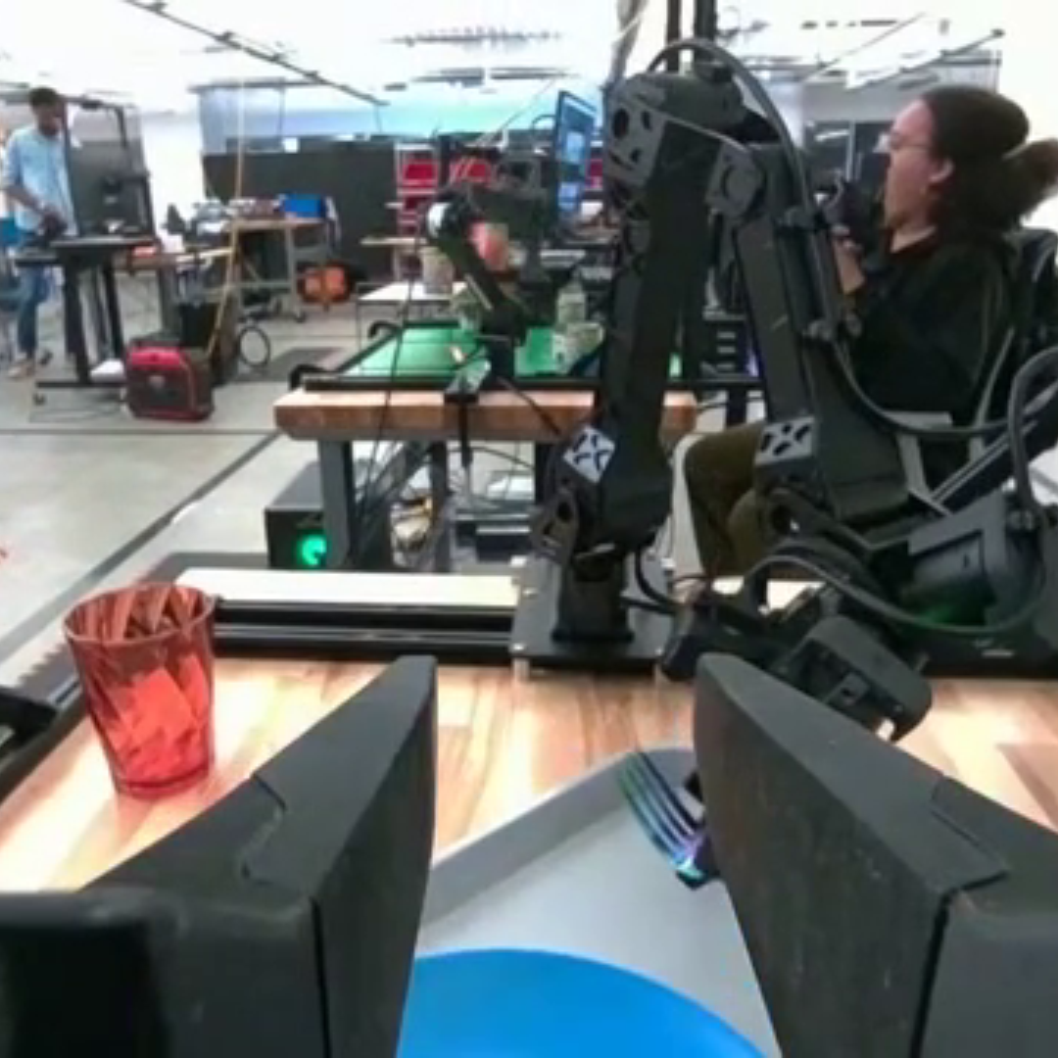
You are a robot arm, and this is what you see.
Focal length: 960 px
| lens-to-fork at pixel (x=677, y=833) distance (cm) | 52.4 |
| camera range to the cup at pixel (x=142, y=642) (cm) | 57.0 |
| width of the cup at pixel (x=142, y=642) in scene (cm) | 7.7 |
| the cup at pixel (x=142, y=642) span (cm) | 13.4 |
